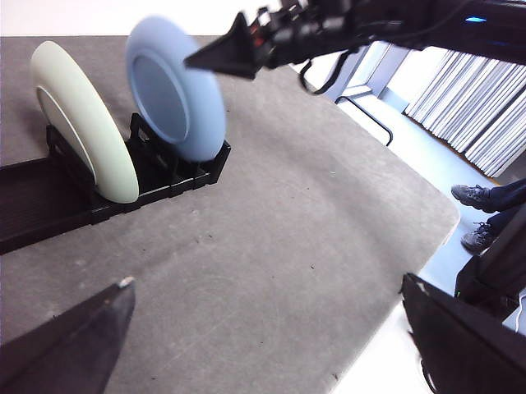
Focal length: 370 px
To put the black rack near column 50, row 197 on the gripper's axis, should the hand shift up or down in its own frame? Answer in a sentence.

Move down.

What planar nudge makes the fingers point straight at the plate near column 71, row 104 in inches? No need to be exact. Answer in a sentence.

Go 7 in left and 1 in up.

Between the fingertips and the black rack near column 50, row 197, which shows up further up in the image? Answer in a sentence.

In the image, the black rack near column 50, row 197 appears further up.

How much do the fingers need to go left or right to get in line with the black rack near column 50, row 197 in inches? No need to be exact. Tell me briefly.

11 in left.

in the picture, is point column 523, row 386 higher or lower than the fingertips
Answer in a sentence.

Point column 523, row 386 is lower in the picture.

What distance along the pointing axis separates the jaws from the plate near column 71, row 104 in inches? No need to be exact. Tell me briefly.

Roughly 10 in ahead of the tips.

